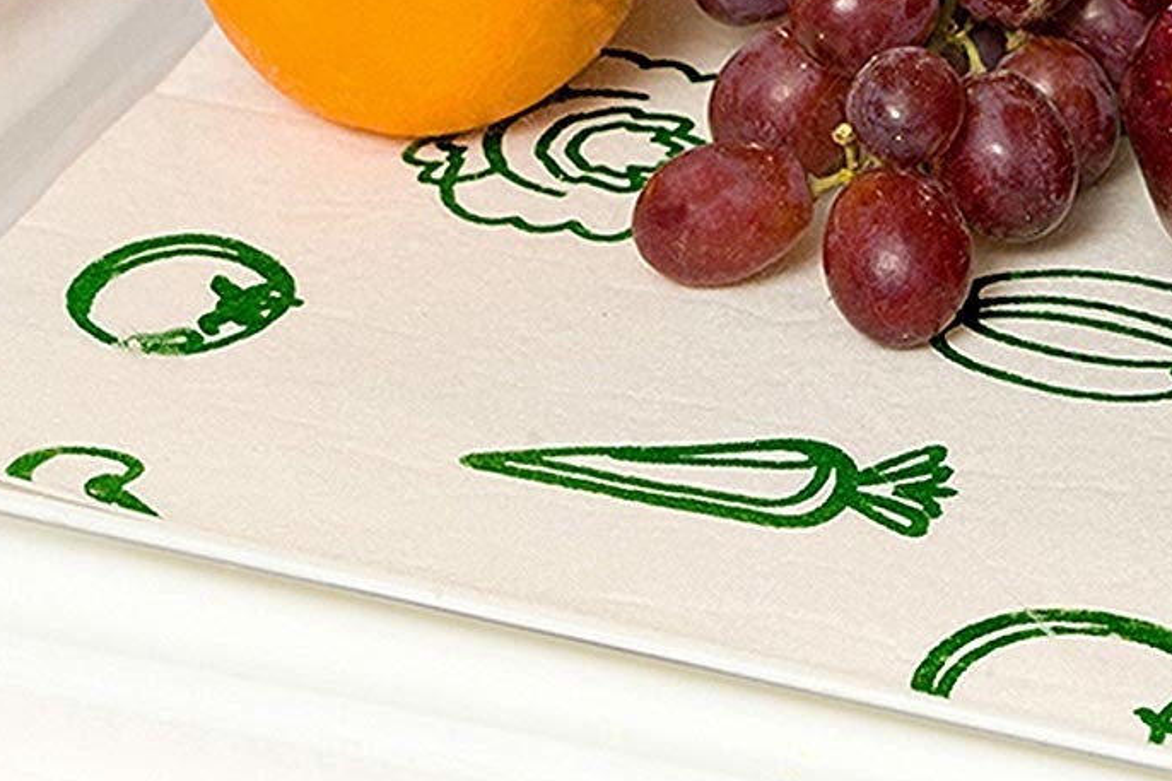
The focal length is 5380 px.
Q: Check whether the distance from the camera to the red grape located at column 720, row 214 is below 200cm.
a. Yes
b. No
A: a
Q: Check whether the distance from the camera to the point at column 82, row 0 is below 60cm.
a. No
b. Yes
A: a
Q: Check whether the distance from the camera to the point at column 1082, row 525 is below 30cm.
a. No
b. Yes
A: a
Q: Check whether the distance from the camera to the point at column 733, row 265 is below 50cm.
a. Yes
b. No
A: b
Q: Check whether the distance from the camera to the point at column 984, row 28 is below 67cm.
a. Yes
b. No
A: b
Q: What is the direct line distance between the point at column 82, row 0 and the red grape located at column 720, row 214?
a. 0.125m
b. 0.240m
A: a
